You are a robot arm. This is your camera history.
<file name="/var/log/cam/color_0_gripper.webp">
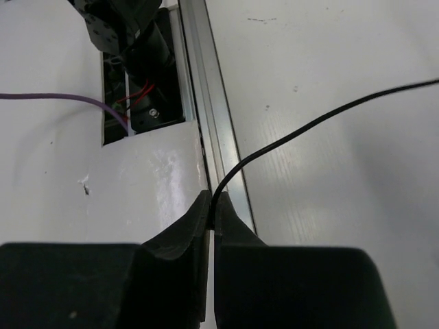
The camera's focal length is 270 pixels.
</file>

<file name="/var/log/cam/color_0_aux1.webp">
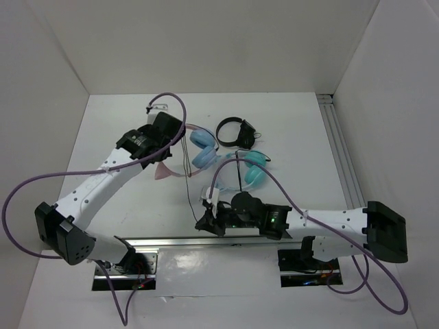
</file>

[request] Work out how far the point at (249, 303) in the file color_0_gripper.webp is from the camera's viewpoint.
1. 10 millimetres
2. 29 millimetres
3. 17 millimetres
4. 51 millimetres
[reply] 2. 29 millimetres
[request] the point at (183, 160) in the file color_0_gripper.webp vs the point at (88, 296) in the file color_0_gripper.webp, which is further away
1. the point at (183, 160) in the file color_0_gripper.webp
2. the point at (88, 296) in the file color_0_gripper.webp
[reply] 1. the point at (183, 160) in the file color_0_gripper.webp
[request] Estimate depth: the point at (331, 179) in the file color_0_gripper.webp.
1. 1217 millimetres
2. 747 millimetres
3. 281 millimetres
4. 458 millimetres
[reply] 3. 281 millimetres
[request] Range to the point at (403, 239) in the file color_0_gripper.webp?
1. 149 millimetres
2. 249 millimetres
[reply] 2. 249 millimetres
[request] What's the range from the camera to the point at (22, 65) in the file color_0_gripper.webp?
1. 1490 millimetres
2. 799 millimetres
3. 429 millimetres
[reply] 3. 429 millimetres
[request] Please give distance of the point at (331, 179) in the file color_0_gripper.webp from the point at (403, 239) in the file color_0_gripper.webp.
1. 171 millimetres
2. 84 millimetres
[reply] 2. 84 millimetres
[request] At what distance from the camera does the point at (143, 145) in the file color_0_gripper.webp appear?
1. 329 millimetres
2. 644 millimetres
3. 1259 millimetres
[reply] 1. 329 millimetres
